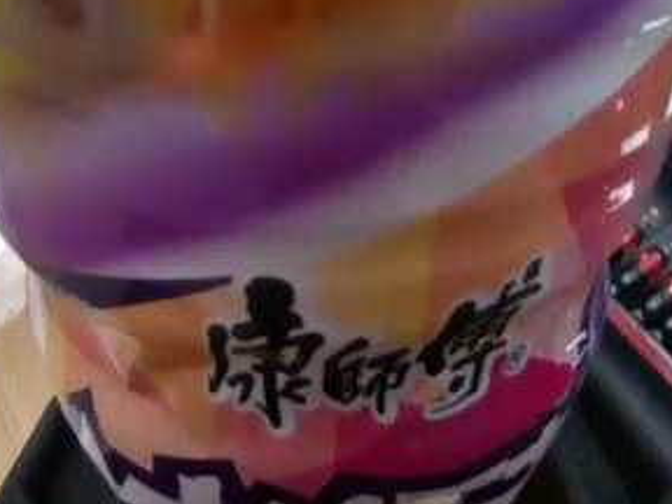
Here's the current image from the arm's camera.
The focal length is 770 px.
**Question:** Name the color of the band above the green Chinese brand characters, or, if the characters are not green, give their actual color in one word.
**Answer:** Black

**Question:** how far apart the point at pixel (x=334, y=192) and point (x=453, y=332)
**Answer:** I'd say 1.7 cm.

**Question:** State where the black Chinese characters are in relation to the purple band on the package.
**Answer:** The black Chinese characters are below the purple band on the package.

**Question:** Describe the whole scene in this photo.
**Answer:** A shiny, colorful package fills most of the view, with purple, white, orange and pink areas and large black Chinese characters across it. Dark surfaces lie behind and below it, with a light wood-like surface at the left. Some blurry red and black items are visible at the right edge.

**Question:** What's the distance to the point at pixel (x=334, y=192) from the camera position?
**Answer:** It's 5.3 cm away.

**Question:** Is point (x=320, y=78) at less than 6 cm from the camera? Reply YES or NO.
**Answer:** YES.

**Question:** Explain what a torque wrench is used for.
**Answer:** A torque wrench is used to tighten a bolt or nut to a specific torque.

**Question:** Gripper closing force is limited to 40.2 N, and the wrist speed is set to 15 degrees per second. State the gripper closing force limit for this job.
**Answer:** The gripper closing force is limited to 40.2 N.

